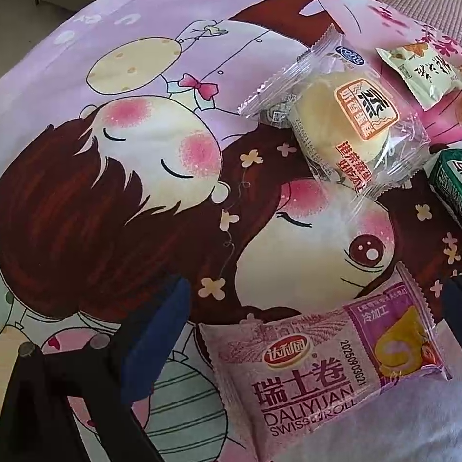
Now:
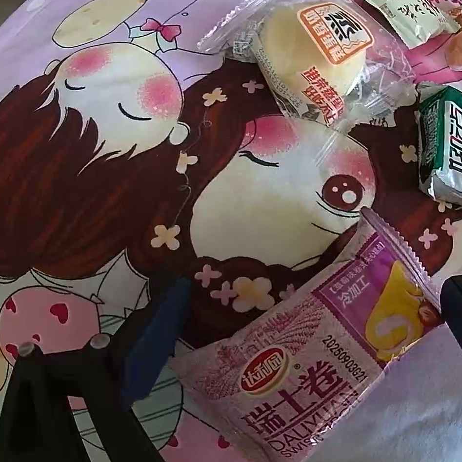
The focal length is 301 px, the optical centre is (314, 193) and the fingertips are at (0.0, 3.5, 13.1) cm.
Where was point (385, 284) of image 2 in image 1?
[400, 317]
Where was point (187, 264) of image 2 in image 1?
[232, 311]
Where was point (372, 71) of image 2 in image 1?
[396, 144]
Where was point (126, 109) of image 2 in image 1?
[168, 165]
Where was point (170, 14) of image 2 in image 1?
[206, 71]
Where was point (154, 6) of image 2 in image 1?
[190, 60]
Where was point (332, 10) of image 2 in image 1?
[364, 87]
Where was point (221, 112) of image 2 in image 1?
[258, 174]
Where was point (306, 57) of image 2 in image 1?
[340, 132]
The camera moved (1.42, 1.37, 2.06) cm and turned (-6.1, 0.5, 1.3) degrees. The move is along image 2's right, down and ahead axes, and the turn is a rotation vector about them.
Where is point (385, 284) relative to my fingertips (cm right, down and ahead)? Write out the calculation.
In image 1: (400, 317)
Lens distortion: too large to triangulate
Estimated depth: about 9.7 cm
Right of the camera: about 2.4 cm
Down from the camera: about 3.1 cm
Offset = (right, down, depth) - fingertips = (2.4, 3.1, 9.7) - (0.0, 3.5, 13.1) = (2.4, -0.4, -3.4) cm
If I closed now, would that point be between the fingertips? maybe
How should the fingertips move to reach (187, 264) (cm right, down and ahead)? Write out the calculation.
In image 1: (232, 311)
Lens distortion: too large to triangulate
Estimated depth: about 11.4 cm
Right of the camera: about -5.3 cm
Down from the camera: about 2.9 cm
Offset = (right, down, depth) - fingertips = (-5.3, 2.9, 11.4) - (0.0, 3.5, 13.1) = (-5.3, -0.6, -1.7) cm
If I closed now, would that point be between the fingertips? no
